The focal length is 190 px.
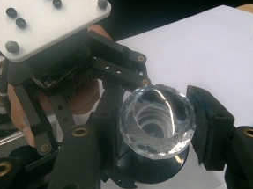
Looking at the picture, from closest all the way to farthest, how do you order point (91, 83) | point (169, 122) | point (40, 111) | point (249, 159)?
point (249, 159) → point (169, 122) → point (40, 111) → point (91, 83)

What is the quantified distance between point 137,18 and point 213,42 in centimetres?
78.7

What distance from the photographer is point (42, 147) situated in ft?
0.43

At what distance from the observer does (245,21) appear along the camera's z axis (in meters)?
0.42

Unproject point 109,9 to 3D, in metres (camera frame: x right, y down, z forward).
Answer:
(-0.009, -0.047, 0.105)

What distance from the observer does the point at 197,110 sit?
0.09 meters

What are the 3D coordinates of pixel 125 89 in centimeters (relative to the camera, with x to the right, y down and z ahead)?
(0.0, -0.4, 16.4)

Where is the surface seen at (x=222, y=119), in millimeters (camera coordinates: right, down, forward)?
(37, 9, 71)

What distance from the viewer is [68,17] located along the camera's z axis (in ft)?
0.33

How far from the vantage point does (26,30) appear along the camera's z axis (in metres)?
0.10

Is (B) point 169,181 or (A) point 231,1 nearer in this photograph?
(B) point 169,181

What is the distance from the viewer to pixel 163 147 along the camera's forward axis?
79 mm

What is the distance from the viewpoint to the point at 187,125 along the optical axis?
8.2cm

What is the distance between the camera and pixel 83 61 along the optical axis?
149 mm

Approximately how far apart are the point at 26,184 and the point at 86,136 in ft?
0.08

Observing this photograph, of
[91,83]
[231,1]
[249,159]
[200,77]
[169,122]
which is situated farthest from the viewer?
[231,1]

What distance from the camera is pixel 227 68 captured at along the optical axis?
31.1cm

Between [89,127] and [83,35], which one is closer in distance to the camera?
[89,127]

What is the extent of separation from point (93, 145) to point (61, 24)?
6.5cm

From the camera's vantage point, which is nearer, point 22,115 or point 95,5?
point 95,5

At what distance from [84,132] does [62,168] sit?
0.02m

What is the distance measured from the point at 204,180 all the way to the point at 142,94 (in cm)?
15.1

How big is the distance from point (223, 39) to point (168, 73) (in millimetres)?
158
